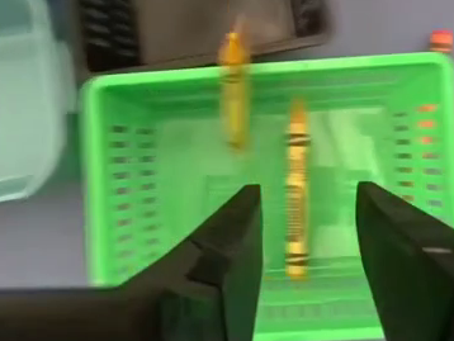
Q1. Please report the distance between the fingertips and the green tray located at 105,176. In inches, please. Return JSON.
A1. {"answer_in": 3.9}

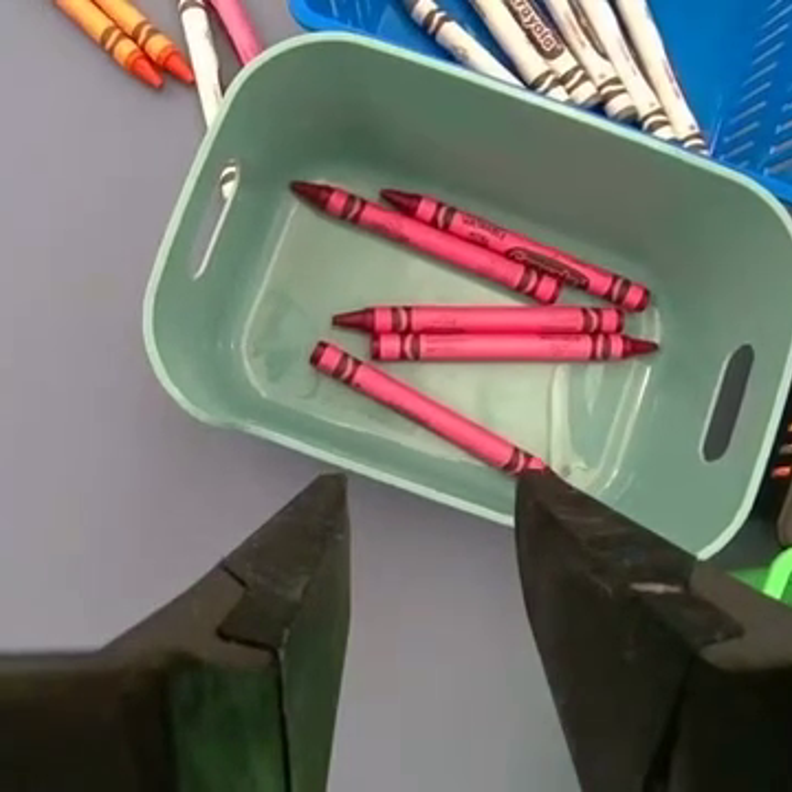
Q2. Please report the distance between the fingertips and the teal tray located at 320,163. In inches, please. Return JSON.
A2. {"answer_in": 5.9}

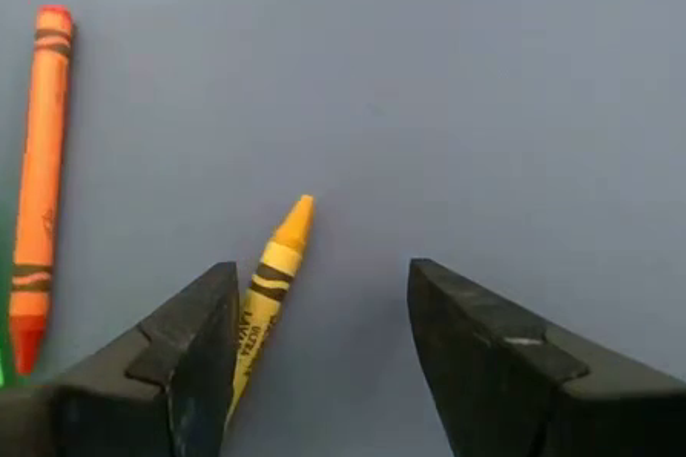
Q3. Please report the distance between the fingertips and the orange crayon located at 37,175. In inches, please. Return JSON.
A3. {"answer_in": 3.0}

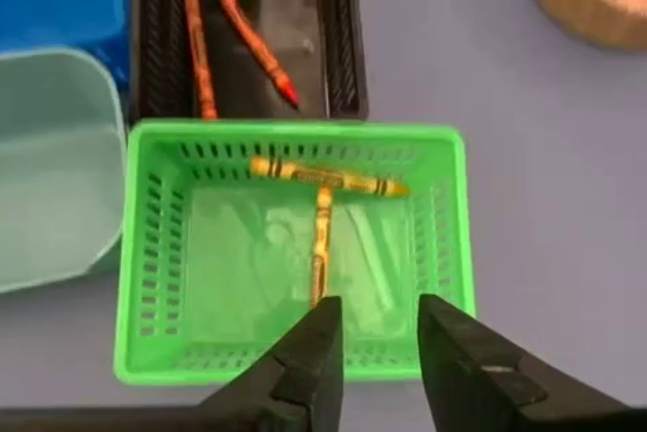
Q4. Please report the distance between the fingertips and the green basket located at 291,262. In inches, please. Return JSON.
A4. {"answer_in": 5.7}

